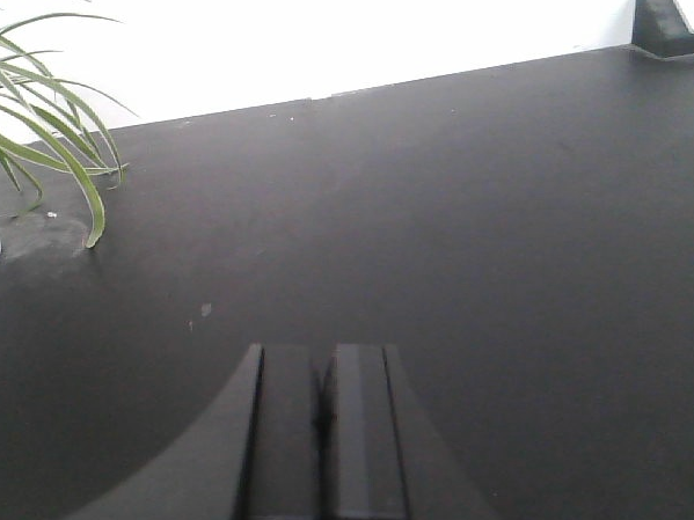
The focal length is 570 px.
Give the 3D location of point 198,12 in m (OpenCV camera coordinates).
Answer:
(-0.199, -0.332, 0.753)

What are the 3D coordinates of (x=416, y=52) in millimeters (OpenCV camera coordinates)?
(98, -293, 803)

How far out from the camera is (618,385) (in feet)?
0.950

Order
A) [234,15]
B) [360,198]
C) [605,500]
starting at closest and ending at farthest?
[605,500], [360,198], [234,15]

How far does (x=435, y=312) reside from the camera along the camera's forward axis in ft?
1.179

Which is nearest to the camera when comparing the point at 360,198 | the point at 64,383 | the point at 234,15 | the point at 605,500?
the point at 605,500

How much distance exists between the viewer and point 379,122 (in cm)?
68.5

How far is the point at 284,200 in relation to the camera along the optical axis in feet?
1.763

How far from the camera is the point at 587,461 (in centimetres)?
25.4

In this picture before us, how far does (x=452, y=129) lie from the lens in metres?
0.630

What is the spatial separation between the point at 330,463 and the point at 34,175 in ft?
2.474

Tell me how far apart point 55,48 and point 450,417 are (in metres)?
0.737

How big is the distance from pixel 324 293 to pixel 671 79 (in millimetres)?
513

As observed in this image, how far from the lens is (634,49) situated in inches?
30.25

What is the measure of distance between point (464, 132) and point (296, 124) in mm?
225

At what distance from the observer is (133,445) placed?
29.9cm

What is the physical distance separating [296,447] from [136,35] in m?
0.794

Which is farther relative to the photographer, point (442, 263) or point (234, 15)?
point (234, 15)

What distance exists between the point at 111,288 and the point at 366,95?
1.582ft

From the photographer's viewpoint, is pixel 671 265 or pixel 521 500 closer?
pixel 521 500

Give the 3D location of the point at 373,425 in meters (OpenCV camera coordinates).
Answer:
(0.004, 0.026, 0.091)

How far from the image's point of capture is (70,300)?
0.438 m
